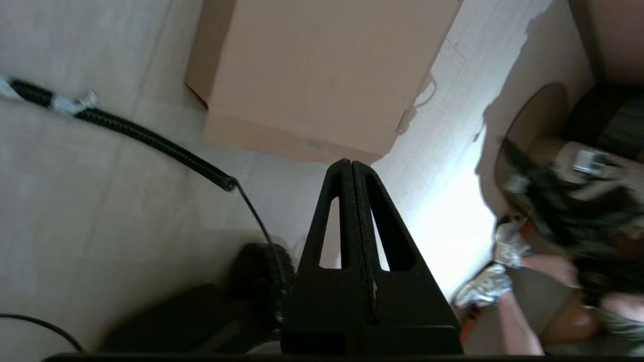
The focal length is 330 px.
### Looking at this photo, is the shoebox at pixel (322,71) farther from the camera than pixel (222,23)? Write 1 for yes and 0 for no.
1

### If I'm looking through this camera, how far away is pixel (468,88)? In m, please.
0.847

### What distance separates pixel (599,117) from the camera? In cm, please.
110.3

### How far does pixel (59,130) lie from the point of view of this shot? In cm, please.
43.5

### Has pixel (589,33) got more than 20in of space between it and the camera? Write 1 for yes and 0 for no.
1

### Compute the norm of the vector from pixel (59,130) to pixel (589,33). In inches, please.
54.3

